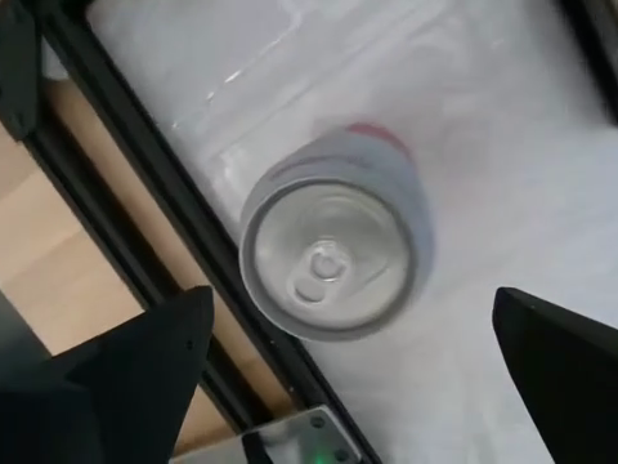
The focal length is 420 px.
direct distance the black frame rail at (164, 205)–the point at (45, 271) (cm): 12.9
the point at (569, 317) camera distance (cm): 8.5
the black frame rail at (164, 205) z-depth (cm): 25.0
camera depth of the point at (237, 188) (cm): 25.5
